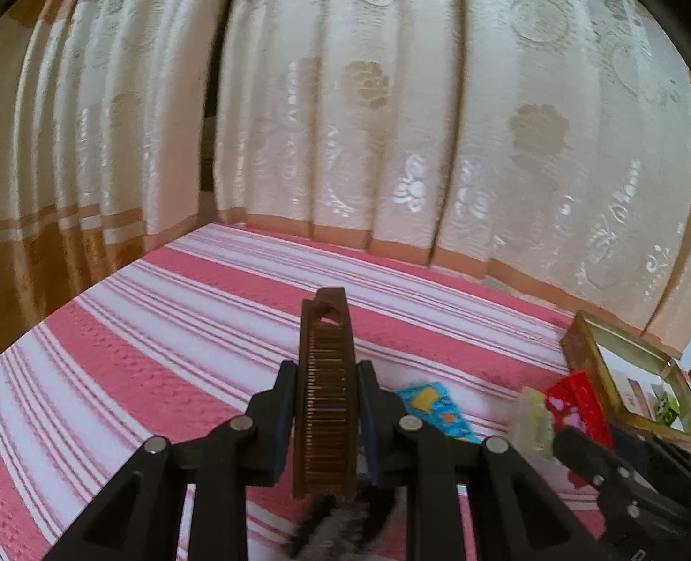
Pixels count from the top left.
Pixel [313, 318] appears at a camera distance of 13.3 cm.
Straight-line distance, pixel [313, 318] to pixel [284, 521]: 11.4 cm.
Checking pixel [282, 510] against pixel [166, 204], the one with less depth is pixel [282, 510].
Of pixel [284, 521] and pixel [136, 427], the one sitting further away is pixel [136, 427].
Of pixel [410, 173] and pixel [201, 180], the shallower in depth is pixel [410, 173].
